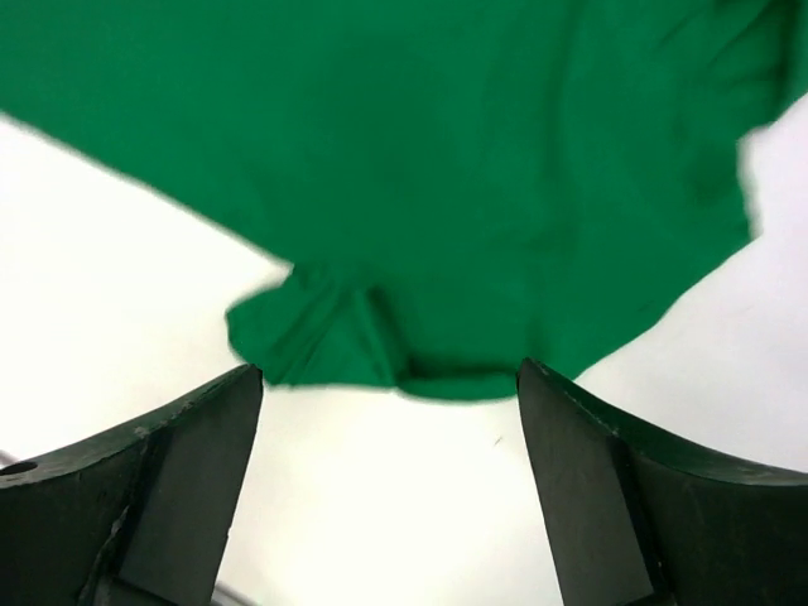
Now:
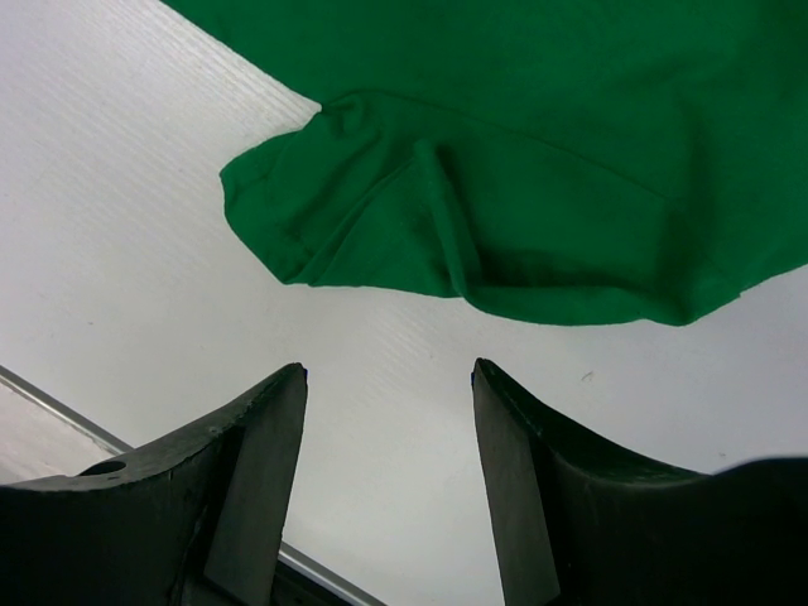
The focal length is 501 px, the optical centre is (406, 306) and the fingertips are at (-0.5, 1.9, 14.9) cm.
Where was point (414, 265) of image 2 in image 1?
[361, 369]
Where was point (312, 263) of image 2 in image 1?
[292, 370]
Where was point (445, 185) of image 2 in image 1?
[375, 315]
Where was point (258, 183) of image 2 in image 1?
[251, 321]
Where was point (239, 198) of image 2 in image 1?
[238, 331]
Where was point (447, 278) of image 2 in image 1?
[383, 375]
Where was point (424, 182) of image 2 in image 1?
[361, 314]
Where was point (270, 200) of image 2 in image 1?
[260, 331]
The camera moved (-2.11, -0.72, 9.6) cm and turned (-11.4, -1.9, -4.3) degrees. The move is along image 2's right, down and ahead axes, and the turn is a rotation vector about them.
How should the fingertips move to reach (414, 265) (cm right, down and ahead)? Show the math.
Match in image 1: (361, 369)
Lens distortion: small
Without the rotation = (361, 369) rotated by (11.4, 1.9, 4.3) degrees = (377, 266)
Disparity in x = 377 − 414 = -37 px
Pixels from centre = 377 − 406 = -29 px
Depth = (focal length × move right − pixels from centre × move ahead) ÷ disparity = (501 × (-2.11) − (-29) × 9.6) ÷ (-37) = (-1057.11 − (-278.4)) ÷ (-37) = -778.71 ÷ (-37) = 21.0 cm
Right of the camera = (x − centre x) × depth ÷ focal length = (414 − 406) × 21.0 ÷ 501 = 0.3 cm
Down from the camera = (y − centre y) × depth ÷ focal length = (265 − 306) × 21.0 ÷ 501 = -1.7 cm
From the fingertips = (right, down, depth) − fingertips = (0.3, -1.7, 21.0) − (-0.5, 1.9, 14.9) = (0.8, -3.6, 6.1) cm
Would the fingertips close on that exact spot? no
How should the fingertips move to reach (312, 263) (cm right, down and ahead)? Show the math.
Match in image 1: (292, 370)
Lens distortion: small
Without the rotation = (292, 370) rotated by (11.4, 1.9, 4.3) degrees = (309, 262)
Disparity in x = 309 − 312 = -3 px, too small to triangulate
Depth by eye ≈ 22.4 cm
Right of the camera = (x − centre x) × depth ÷ focal length = (312 − 406) × 22.4 ÷ 501 = -4.2 cm
Down from the camera = (y − centre y) × depth ÷ focal length = (263 − 306) × 22.4 ÷ 501 = -1.9 cm
From the fingertips = (right, down, depth) − fingertips = (-4.2, -1.9, 22.4) − (-0.5, 1.9, 14.9) = (-3.7, -3.8, 7.5) cm
Would the fingertips close on that exact spot? no
